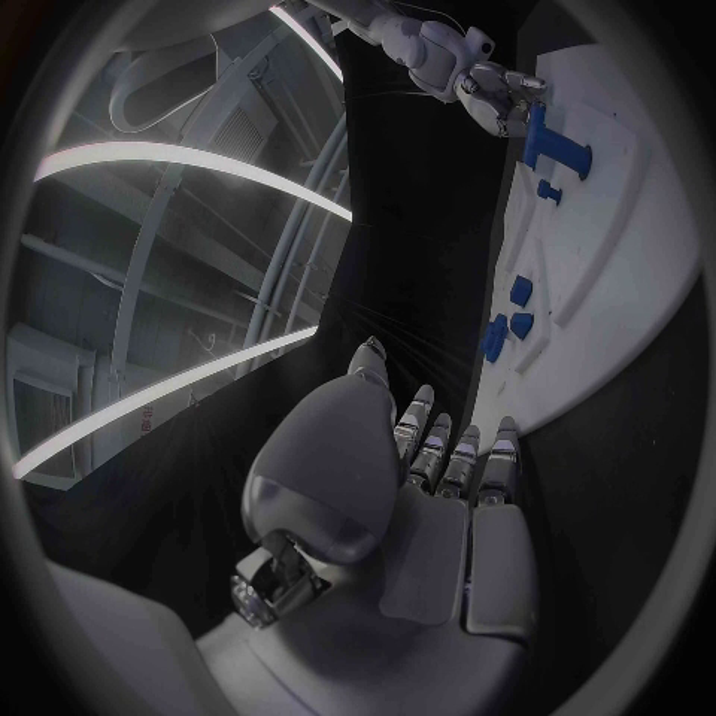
How far off is point x=500, y=410 from whoever took this picture? [inches] Digits only.
Answer: 6.4
Point x=510, y=394 — depth? [inches] Digits only.
Answer: 5.9
Judge whether point x=534, y=440 lies more than 8in away from the camera. Write 1 for yes and 0 for no.
Answer: 0
Tell me how far into the scene point x=501, y=416 sits, measured from the camera. [inches] Digits only.
Answer: 6.2
